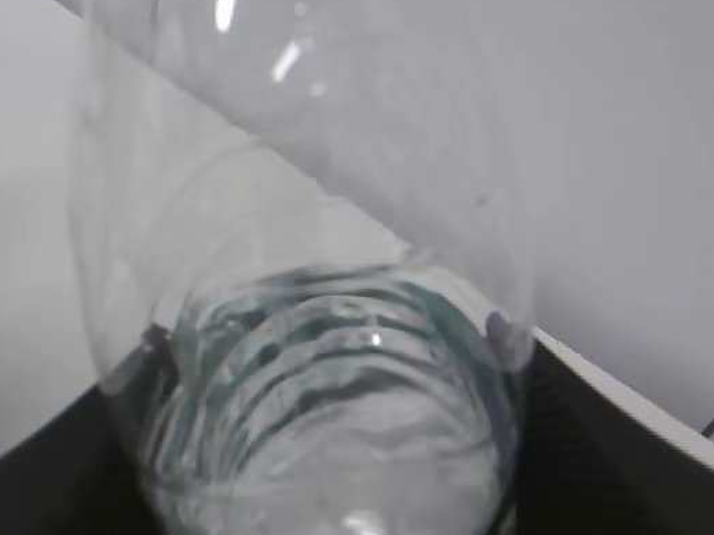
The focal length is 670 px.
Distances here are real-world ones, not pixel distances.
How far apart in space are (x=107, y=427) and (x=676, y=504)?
6.6 centimetres

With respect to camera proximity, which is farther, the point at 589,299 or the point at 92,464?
the point at 589,299

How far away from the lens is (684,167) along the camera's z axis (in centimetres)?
27.1

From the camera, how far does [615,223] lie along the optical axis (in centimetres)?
30.2

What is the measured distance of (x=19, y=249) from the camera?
1.040 ft

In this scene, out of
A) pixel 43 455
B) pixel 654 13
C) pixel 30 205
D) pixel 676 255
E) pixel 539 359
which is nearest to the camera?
pixel 43 455

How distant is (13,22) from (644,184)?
43.2cm

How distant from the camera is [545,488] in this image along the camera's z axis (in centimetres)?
9.4

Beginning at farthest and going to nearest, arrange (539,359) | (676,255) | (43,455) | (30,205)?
(30,205)
(676,255)
(539,359)
(43,455)

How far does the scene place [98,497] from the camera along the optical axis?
0.084 metres

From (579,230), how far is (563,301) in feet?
0.142

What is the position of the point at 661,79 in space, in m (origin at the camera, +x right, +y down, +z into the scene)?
(0.116, -0.072, 0.259)

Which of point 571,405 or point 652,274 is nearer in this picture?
point 571,405

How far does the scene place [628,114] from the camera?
273 millimetres

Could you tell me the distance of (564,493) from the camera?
87 mm

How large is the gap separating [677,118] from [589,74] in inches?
1.48

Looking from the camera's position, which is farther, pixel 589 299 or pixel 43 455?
pixel 589 299

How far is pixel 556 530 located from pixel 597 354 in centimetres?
27.2

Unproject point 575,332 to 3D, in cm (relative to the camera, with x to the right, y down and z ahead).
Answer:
(11.0, 3.2, 34.7)

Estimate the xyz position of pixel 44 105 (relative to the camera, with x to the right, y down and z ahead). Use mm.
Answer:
(-190, -99, 404)

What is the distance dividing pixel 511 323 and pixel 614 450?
0.257 metres

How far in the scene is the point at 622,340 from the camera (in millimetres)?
332

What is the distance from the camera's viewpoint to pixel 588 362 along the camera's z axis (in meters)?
0.322
